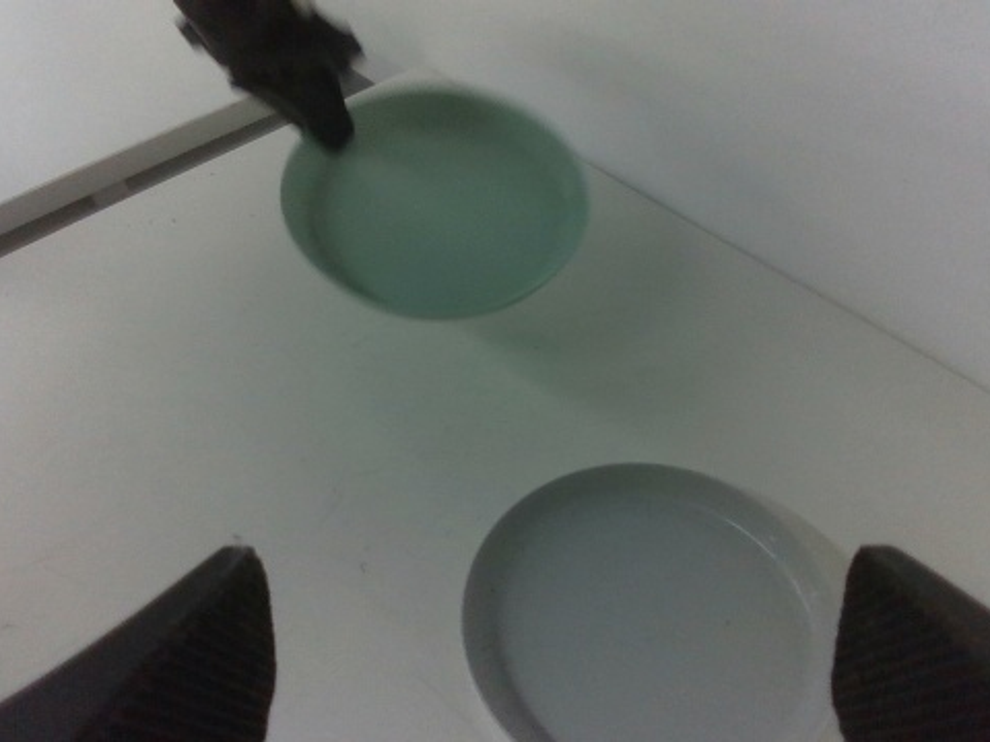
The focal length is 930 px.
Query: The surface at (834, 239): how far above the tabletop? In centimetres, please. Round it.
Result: 6 cm
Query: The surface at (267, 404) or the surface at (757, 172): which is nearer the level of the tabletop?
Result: the surface at (267, 404)
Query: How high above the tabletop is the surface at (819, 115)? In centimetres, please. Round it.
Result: 14 cm
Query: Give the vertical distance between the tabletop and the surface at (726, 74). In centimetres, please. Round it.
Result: 13 cm
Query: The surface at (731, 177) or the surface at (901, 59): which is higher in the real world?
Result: the surface at (901, 59)
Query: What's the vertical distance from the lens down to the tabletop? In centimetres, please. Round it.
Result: 44 cm
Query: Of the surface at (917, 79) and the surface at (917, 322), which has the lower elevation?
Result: the surface at (917, 322)
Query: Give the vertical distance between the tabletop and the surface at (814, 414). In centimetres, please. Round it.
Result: 0 cm
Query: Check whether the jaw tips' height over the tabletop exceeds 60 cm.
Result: no
